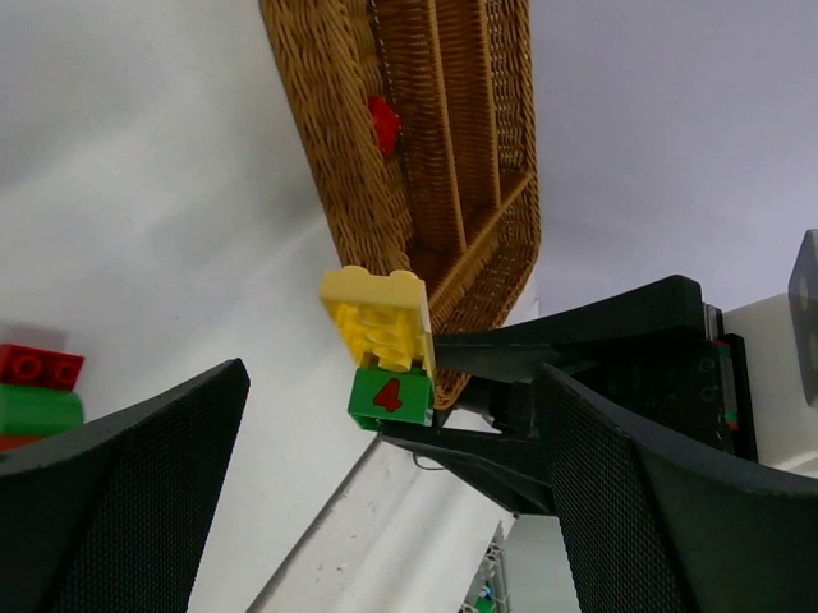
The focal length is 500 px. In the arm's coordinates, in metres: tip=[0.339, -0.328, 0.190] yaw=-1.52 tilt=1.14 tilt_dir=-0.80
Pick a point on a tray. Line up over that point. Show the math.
Tray: at (320, 115)
Spot straight below the gripper: (85, 297)
Gap right in the picture ≈ 0.144 m
Gap up in the picture ≈ 0.097 m
Picture right, in the arm's axes = (cos(yaw), sin(yaw)) = (cos(-1.52), sin(-1.52)) = (0.051, -0.999)
Picture up, in the arm's axes = (-sin(yaw), cos(yaw)) = (0.999, 0.051)
Move = gap right · picture right + gap up · picture up = 0.144 · (0.051, -0.999) + 0.097 · (0.999, 0.051) = (0.104, -0.139) m
Target = tip + move = (0.339, -0.328) + (0.104, -0.139) = (0.443, -0.467) m
Distance to move = √(0.104² + (-0.139)²) = 0.174 m
Already lined up (within 0.02 m)? 0.174 ≥ 0.02, so no
